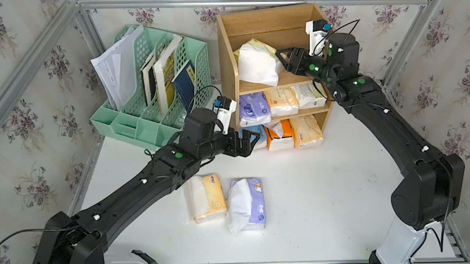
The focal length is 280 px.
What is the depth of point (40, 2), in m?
0.815
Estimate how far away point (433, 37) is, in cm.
99.7
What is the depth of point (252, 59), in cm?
77.1
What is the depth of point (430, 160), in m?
0.479
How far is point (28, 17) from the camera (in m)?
0.772
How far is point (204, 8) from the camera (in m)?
1.024
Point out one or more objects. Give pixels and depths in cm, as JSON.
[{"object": "dark blue book", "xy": [183, 83], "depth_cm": 102.2}, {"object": "white paper stack", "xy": [116, 68], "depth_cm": 93.1}, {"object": "white cover book", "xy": [148, 71], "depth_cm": 97.4}, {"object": "yellow cover book", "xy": [164, 67], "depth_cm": 91.4}]
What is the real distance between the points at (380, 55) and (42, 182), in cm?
127.8
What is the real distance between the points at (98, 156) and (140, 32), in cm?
46.8
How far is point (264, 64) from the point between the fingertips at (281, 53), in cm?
7.1
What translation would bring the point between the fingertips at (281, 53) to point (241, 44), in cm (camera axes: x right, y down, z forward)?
-11.6, -2.2, -1.5
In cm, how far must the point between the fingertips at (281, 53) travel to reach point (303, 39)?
14.8
